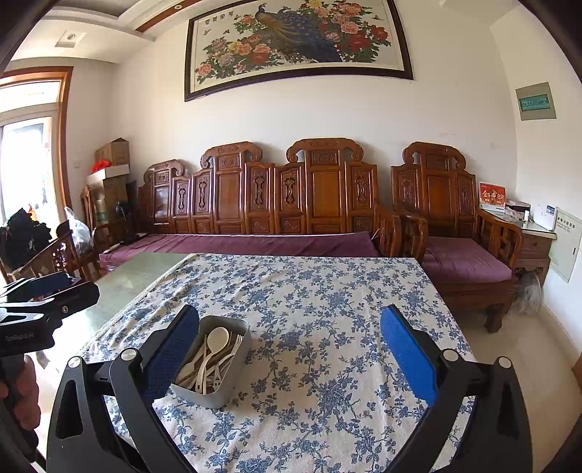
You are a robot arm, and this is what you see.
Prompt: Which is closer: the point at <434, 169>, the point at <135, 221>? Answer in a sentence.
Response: It looks like the point at <434, 169> is nearer.

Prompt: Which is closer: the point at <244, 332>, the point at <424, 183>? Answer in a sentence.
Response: It looks like the point at <244, 332> is nearer.

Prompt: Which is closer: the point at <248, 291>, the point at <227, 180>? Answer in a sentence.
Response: It looks like the point at <248, 291> is nearer.

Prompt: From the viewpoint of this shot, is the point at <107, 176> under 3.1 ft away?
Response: No

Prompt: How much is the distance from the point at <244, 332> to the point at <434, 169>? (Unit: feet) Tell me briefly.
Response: Around 5.0 ft.

